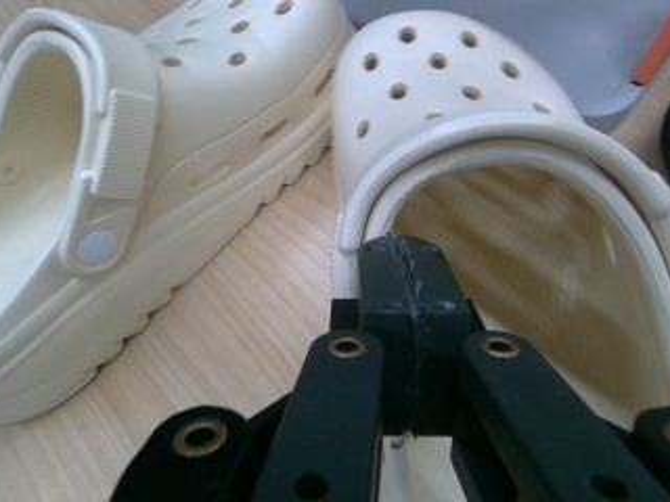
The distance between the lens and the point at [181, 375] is 201 millimeters.
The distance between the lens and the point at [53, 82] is 193 millimeters.
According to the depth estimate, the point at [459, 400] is 76 millimeters from the camera.
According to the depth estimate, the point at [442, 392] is 78 millimeters from the camera.
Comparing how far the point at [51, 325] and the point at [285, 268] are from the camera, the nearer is the point at [51, 325].
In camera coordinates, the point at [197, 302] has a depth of 217 millimeters.
